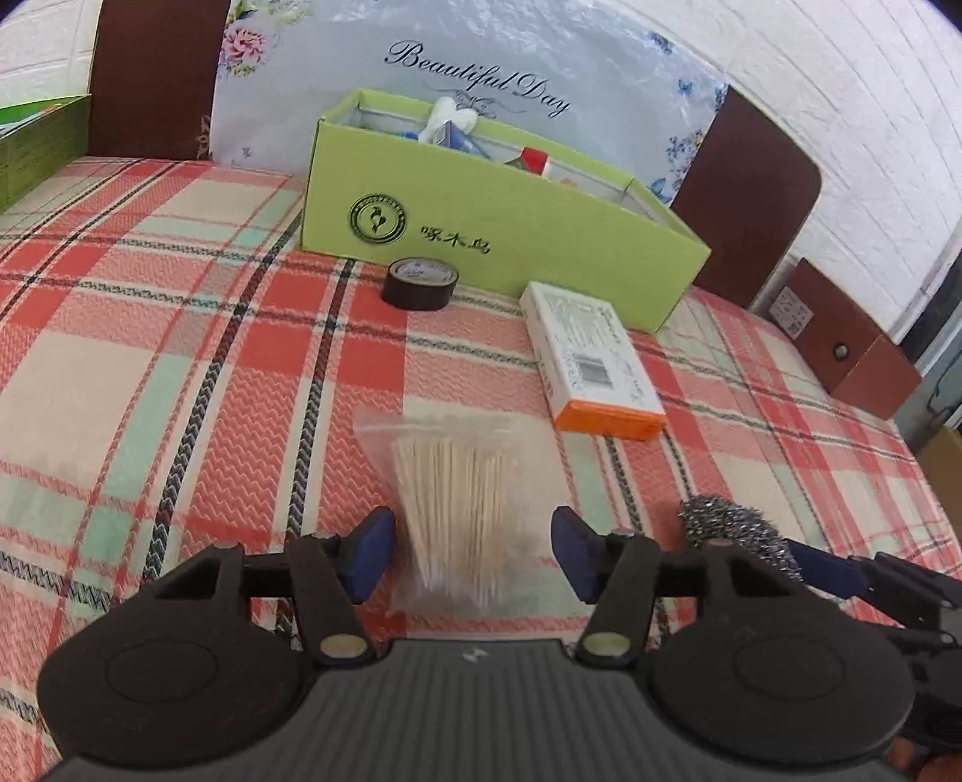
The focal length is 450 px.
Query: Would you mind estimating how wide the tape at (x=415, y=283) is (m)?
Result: 0.041
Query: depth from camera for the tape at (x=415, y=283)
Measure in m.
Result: 0.241
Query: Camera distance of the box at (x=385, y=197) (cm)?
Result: 23.8
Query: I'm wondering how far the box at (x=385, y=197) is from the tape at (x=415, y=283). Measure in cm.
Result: 5.8
